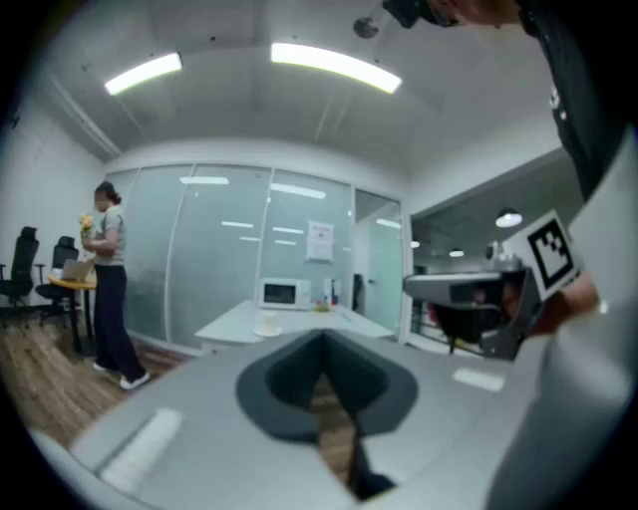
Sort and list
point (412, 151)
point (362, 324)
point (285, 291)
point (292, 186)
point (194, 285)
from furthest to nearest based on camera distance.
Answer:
point (412, 151) → point (292, 186) → point (194, 285) → point (285, 291) → point (362, 324)

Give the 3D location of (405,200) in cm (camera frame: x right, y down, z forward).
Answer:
(139.6, -90.0, 217.2)

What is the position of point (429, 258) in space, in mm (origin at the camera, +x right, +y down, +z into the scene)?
(3346, 78, 3992)

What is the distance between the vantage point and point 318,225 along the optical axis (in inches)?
69.05

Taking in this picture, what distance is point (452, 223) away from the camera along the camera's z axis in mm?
3866

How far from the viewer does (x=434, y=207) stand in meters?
1.843

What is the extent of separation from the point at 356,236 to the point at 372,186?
0.819 metres

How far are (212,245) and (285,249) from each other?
811mm

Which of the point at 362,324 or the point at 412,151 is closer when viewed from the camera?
the point at 362,324

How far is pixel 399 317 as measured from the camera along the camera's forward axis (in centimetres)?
196.4

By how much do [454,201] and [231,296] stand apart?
9.808ft

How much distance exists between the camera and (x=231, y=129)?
1609mm

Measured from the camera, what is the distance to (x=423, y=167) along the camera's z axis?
192.8 cm

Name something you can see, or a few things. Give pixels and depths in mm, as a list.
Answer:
- cup (267, 322): 673 mm

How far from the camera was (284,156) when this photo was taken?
1759 millimetres

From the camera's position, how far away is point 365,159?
207.1 cm

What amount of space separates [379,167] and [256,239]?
7.000 ft

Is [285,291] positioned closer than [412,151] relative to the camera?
Yes
